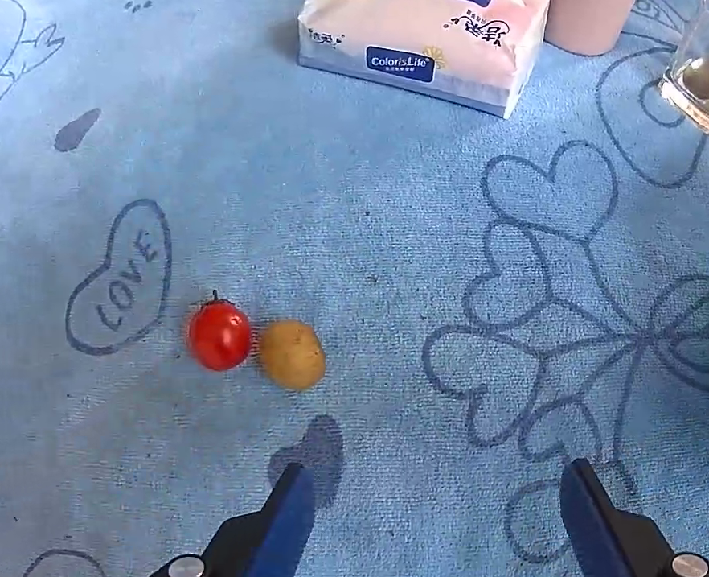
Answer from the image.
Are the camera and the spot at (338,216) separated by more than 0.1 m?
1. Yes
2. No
1

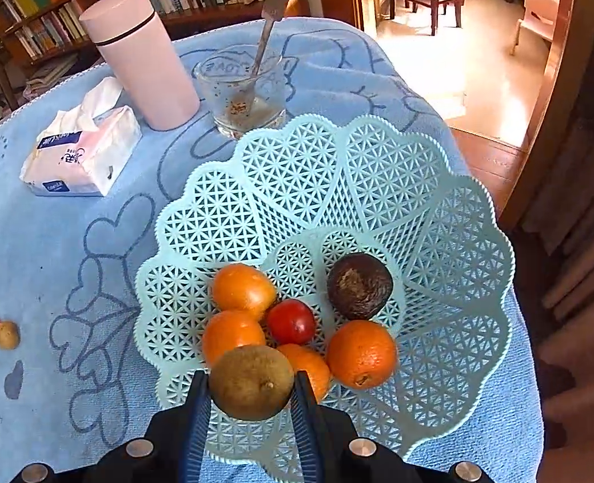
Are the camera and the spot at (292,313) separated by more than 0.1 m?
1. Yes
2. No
1

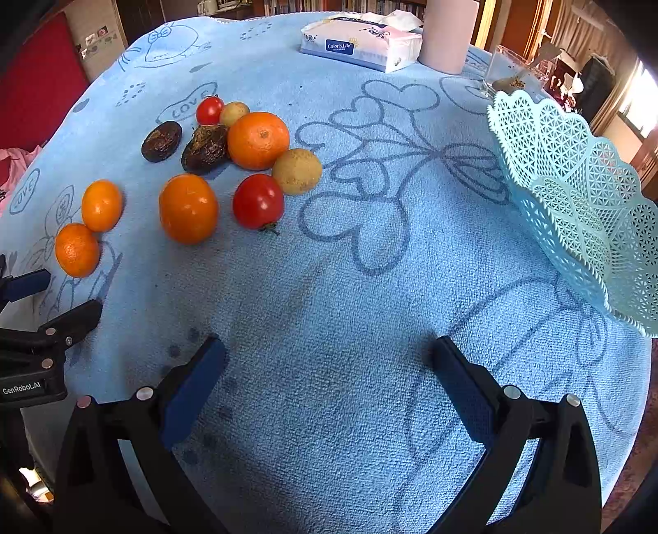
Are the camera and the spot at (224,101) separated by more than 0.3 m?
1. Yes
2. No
2

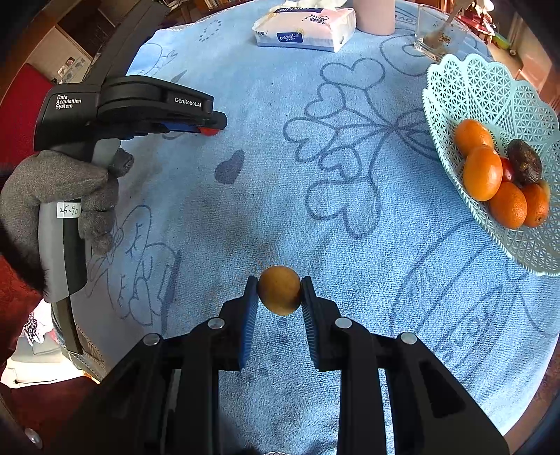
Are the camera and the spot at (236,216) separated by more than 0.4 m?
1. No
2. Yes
1

